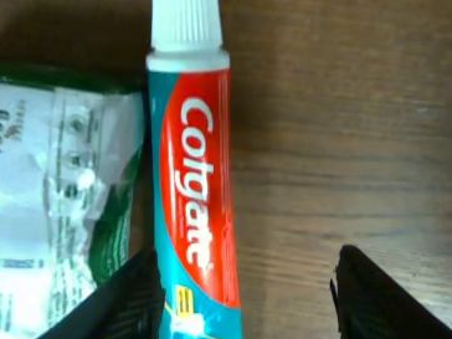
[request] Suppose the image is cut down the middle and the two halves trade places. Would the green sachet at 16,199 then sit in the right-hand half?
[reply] yes
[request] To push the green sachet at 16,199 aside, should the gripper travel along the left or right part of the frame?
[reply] left
